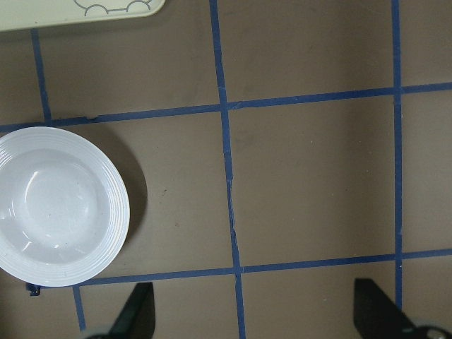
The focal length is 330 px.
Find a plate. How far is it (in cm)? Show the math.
Position in the image: (65, 211)
Opposite edges: (64, 131), (64, 285)
Span in the image = 285 - 131 = 154 px
Actual span: about 21.9 cm
Distance from the camera = focal length * actual span / span in the image = 330 * 21.9 / 154 = 46.9 cm
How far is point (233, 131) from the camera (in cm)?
45.7
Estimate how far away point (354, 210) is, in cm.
47.4
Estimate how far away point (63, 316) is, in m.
0.502
